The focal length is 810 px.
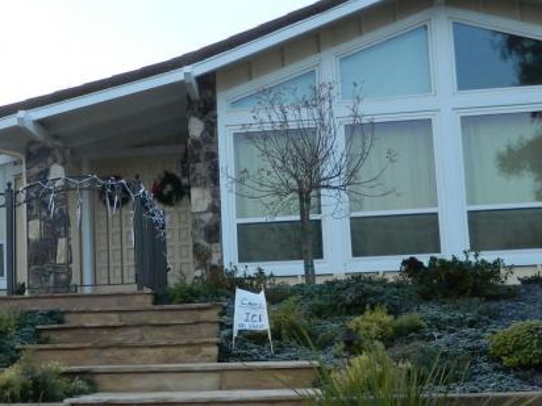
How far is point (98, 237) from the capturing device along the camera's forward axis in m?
11.3

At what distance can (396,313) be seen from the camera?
6.65 metres

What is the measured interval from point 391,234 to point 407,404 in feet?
19.4

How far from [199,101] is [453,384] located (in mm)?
5741

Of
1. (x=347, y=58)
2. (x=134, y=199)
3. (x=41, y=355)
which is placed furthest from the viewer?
(x=347, y=58)

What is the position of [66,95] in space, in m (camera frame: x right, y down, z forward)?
(-2.36, -1.25, 9.16)

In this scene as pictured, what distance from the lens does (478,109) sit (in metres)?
9.62

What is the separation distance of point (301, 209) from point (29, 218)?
3418 millimetres

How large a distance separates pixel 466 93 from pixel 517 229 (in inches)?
63.8

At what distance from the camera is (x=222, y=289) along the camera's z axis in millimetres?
7863

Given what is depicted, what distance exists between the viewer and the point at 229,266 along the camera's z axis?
9260 mm

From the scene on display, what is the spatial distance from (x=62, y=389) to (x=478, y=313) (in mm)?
3325

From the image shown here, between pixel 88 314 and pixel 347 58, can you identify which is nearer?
pixel 88 314

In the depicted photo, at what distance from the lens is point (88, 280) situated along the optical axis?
34.6 ft

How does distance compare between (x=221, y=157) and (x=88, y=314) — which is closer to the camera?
(x=88, y=314)

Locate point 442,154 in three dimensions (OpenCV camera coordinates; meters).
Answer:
(1.88, -0.53, 9.46)

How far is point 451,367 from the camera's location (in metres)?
4.46

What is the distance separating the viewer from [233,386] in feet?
16.9

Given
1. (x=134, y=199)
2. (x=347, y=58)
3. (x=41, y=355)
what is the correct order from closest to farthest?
1. (x=41, y=355)
2. (x=134, y=199)
3. (x=347, y=58)

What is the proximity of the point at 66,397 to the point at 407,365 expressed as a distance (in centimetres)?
193

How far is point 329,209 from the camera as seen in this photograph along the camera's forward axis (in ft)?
30.6

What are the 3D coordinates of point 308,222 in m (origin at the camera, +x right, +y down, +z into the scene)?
(0.37, 0.21, 8.46)
